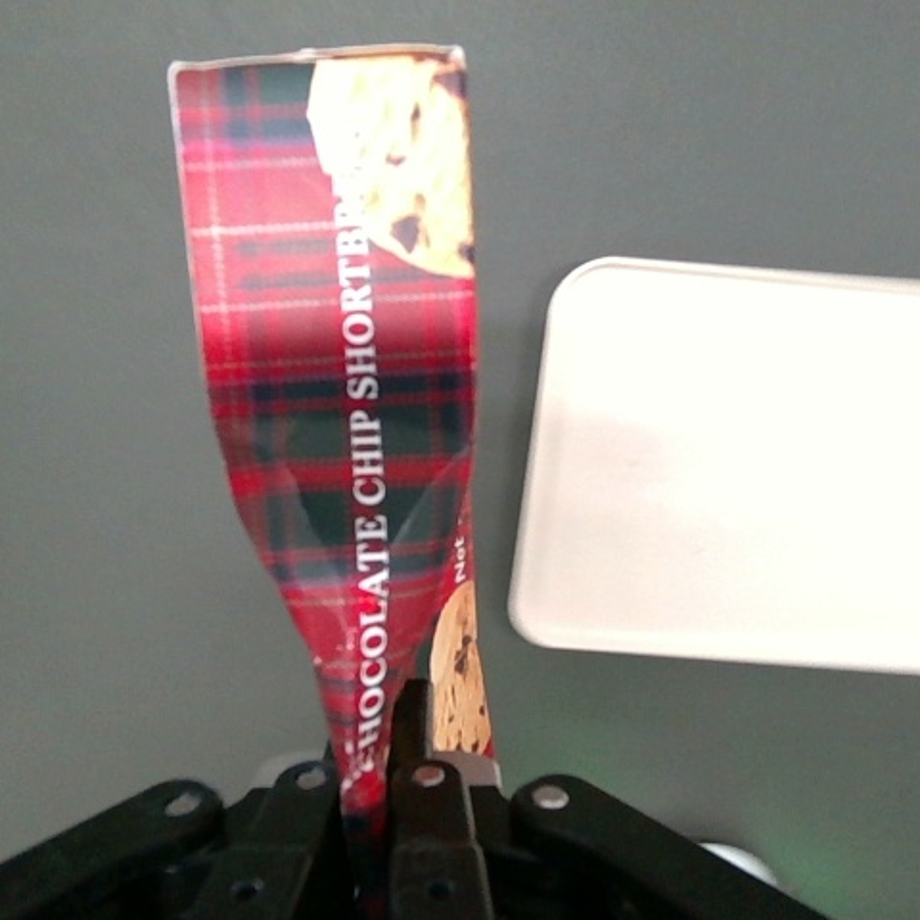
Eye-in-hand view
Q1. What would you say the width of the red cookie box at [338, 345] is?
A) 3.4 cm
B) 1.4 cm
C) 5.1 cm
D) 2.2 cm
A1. A)

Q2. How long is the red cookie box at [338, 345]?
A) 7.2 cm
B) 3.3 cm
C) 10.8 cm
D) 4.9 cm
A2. C)

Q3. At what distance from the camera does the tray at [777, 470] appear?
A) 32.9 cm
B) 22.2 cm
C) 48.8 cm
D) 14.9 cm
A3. C)

